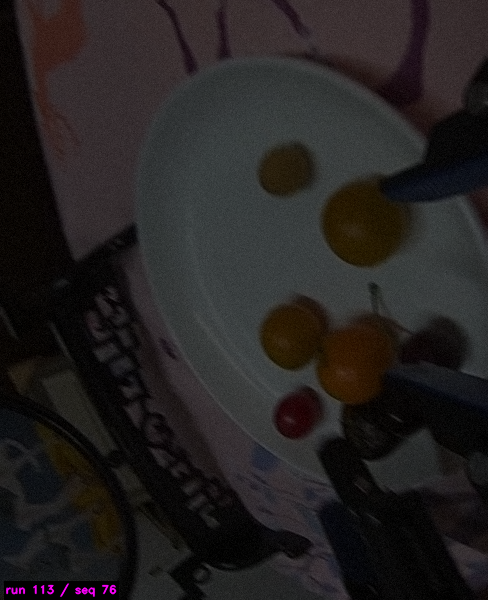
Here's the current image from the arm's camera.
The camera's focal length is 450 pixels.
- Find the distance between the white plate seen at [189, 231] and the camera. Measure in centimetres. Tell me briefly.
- Looks like 31.0 cm.
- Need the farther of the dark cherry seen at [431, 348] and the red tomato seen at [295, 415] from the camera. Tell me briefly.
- The red tomato is the more distant one.
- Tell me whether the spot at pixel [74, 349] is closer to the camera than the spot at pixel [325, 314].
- No.
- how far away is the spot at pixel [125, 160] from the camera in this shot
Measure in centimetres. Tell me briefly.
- It's 35.6 cm away.
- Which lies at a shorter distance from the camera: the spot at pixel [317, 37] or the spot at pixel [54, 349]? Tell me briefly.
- Pretty sure it's the spot at pixel [317, 37].
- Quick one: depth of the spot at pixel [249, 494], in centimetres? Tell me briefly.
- The depth is 47.3 cm.
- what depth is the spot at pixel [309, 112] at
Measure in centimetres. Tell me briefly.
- Roughly 19.7 cm from the viewpoint.
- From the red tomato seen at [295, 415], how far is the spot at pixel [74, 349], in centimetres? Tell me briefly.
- ~24.2 cm
